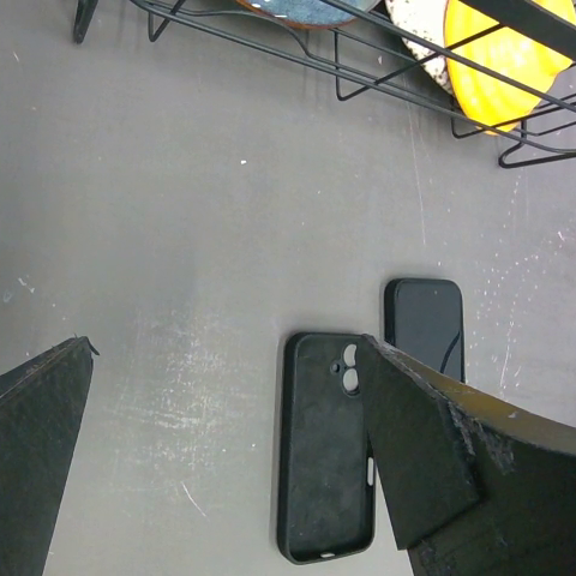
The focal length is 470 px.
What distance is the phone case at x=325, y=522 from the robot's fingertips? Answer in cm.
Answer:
23.4 centimetres
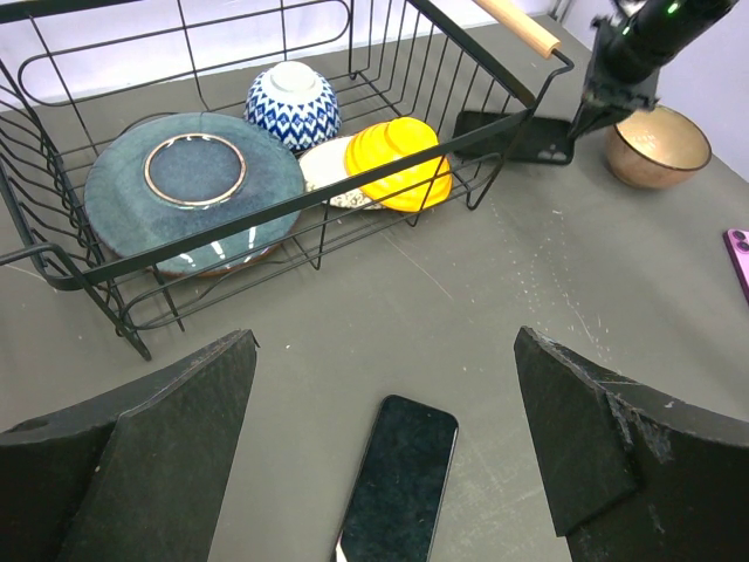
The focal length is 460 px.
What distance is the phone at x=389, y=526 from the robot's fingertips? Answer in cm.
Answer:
26.3 centimetres
